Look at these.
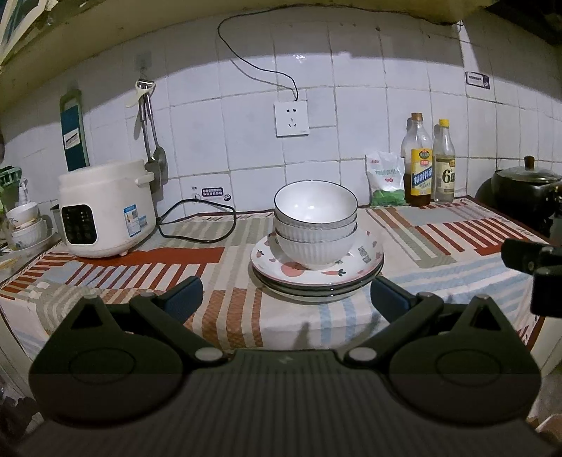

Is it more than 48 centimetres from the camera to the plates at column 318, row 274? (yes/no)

no

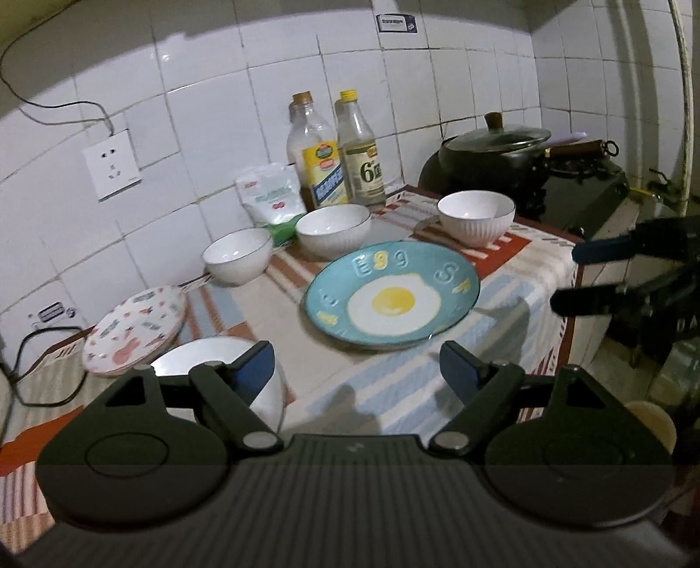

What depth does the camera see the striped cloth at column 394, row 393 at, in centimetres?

27.6 centimetres

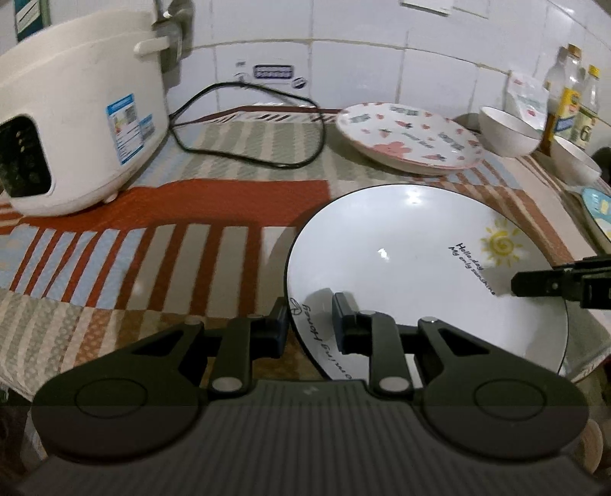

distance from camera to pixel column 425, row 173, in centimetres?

28.8 centimetres

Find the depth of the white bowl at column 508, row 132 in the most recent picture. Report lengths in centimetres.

32.5 centimetres

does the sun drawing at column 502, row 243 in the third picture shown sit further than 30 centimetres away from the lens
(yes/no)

no

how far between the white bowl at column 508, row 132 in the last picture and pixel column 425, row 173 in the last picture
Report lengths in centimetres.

19.2 centimetres

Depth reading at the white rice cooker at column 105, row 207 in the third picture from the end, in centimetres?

45.5 centimetres

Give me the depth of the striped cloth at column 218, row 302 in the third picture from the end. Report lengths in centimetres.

35.4 centimetres

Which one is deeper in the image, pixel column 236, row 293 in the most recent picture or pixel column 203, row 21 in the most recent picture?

pixel column 203, row 21 in the most recent picture

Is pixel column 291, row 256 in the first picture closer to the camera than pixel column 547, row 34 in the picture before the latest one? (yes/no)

yes

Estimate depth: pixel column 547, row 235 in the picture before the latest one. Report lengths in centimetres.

45.1 centimetres

